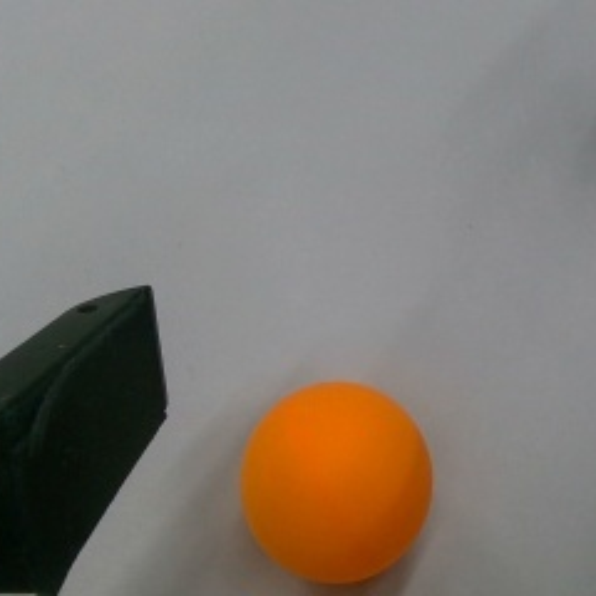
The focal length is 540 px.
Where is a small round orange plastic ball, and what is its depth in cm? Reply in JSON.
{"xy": [336, 465], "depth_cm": 9.9}
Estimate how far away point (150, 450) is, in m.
0.131
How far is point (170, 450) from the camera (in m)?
0.132
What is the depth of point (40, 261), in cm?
15.6
